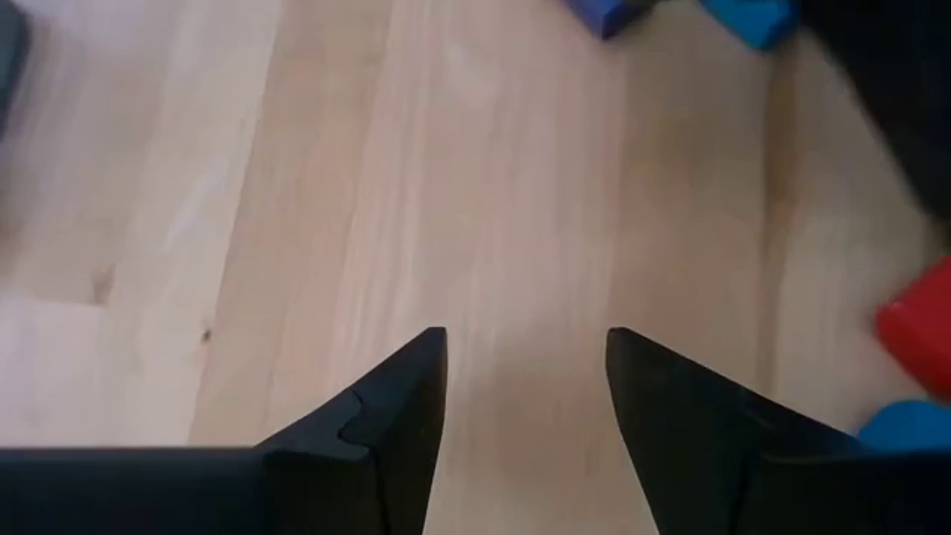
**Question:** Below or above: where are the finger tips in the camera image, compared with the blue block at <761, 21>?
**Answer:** Below.

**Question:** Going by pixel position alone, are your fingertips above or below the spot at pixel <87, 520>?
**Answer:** Above.

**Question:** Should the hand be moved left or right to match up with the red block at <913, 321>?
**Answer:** Right.

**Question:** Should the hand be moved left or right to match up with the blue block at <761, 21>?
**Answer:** Right.

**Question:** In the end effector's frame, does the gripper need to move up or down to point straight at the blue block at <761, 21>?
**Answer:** Up.

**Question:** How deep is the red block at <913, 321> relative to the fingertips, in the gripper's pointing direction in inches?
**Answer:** Approximately 0.8 inches.

